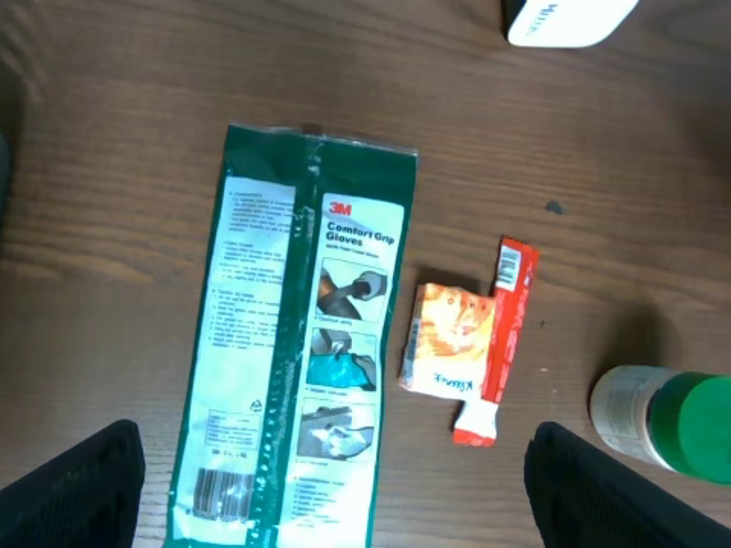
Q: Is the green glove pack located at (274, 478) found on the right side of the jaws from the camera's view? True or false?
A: False
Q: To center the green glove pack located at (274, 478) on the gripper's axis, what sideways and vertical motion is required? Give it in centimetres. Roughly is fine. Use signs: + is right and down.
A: (-4, 19)
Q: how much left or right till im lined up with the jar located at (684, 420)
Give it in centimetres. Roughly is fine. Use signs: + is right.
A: 21
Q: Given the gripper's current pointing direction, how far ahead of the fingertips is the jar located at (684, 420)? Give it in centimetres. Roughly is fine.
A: 16
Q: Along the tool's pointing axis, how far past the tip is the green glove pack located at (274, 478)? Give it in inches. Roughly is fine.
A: 6
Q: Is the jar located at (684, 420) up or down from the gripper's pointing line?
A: down
